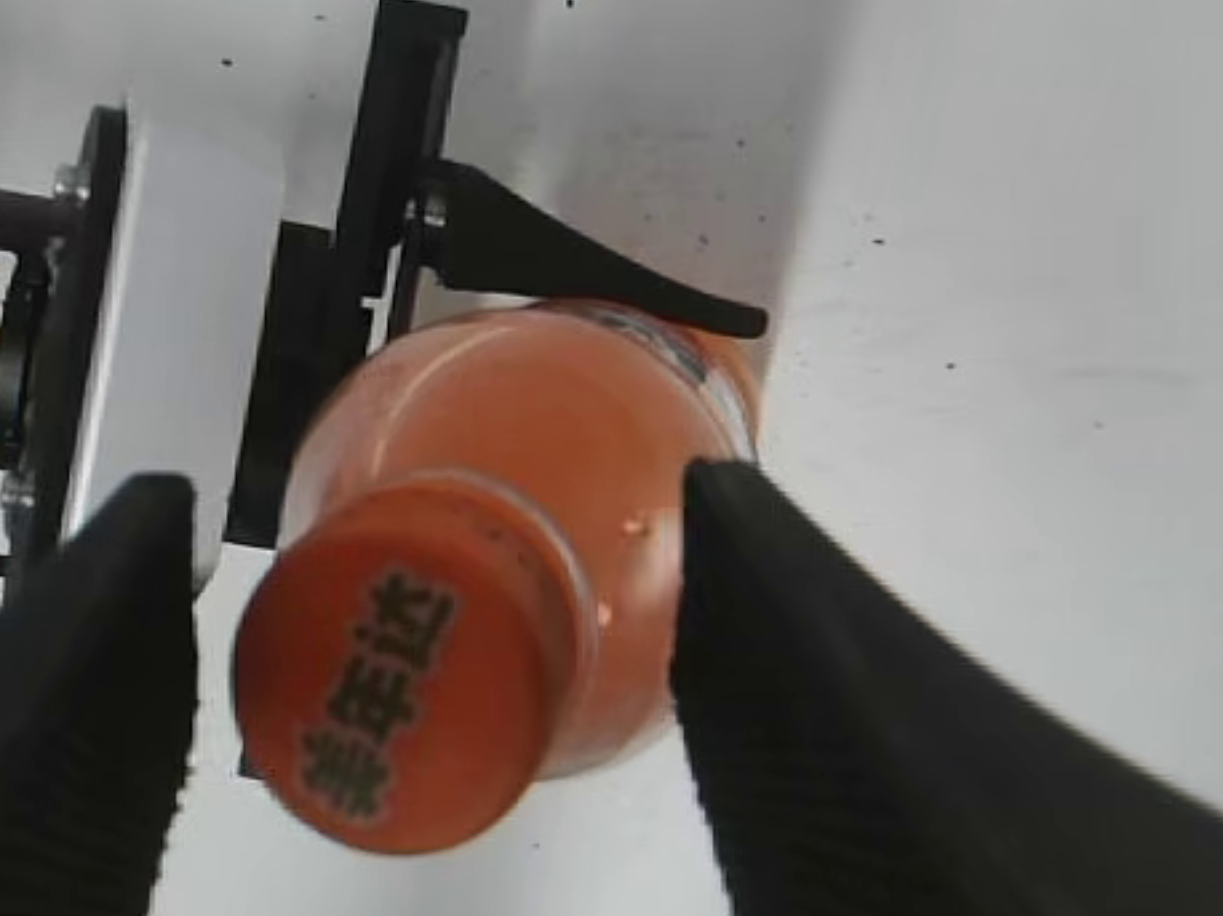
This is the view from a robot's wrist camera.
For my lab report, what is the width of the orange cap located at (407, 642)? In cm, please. about 2.8 centimeters
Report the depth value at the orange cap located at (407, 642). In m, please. about 0.109 meters
